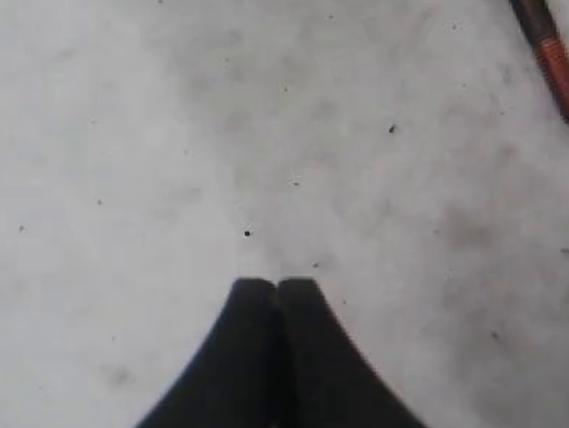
depth reading for the spot at pixel 62,349 = 0.280 metres.
lens-to-spot at pixel 550,419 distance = 0.241 metres.
the spot at pixel 373,213 depth value = 0.248 metres.
direct distance the spot at pixel 550,419–the spot at pixel 62,349 = 0.173 metres.
Distance (the spot at pixel 524,182, the spot at pixel 373,213) = 0.050 metres.
the spot at pixel 398,214 distance to camera = 0.247 metres.
